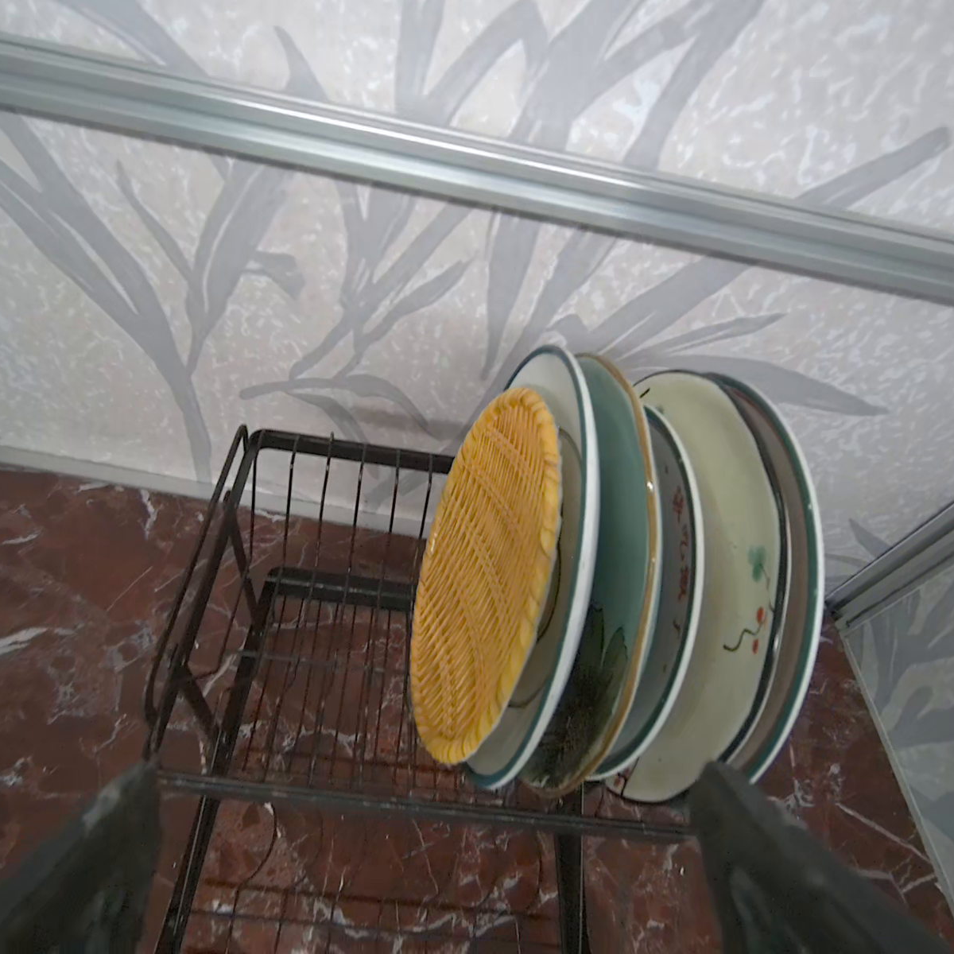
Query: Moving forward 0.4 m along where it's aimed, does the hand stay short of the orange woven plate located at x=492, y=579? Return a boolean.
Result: false
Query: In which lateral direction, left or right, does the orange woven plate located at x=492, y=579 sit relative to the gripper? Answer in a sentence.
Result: The orange woven plate located at x=492, y=579 lies to the gripper's right.
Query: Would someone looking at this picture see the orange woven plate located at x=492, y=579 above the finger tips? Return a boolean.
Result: True.
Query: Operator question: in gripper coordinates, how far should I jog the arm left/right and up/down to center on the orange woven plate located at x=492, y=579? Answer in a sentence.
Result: The alignment correction needed for the orange woven plate located at x=492, y=579 in the gripper's frame is 0.032 m to the right and 0.070 m down.
